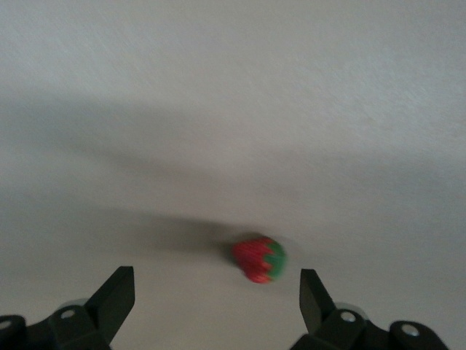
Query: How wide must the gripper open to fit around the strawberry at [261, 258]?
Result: 31 millimeters wide.
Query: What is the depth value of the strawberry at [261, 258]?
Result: Close to 190 millimeters.
